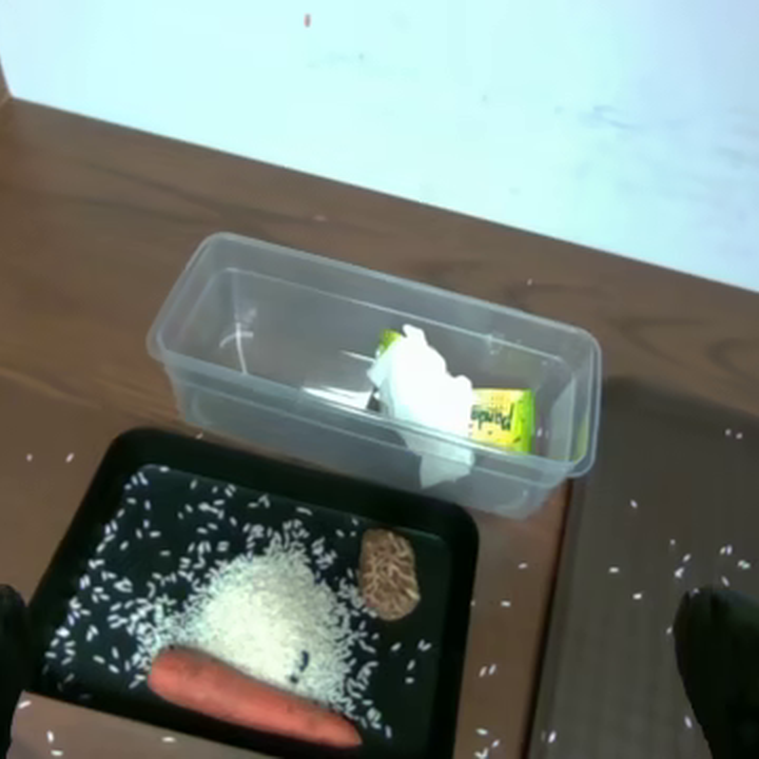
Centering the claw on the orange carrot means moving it 0.100 m left and 0.269 m down.
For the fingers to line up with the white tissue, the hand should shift 0.052 m right.
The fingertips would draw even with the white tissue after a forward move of 0.408 m.
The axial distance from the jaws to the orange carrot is 0.218 m.
